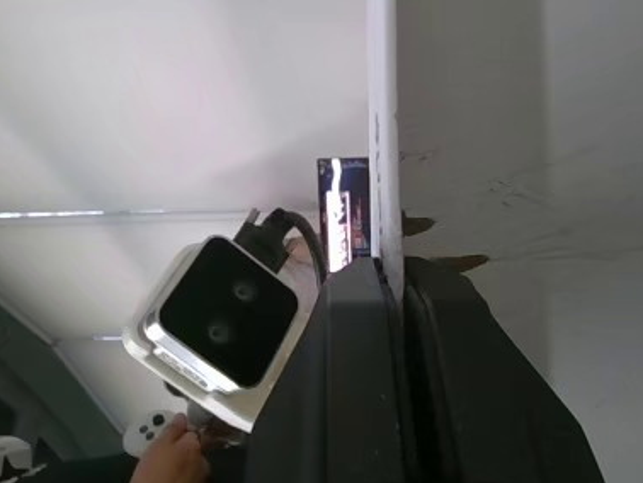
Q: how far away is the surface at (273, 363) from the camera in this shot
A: 22 cm.
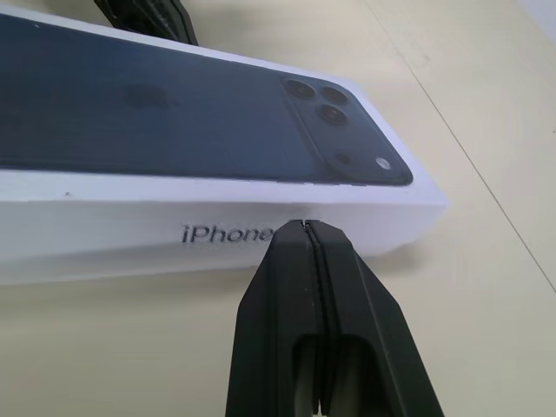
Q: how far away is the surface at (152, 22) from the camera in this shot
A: 18 cm.
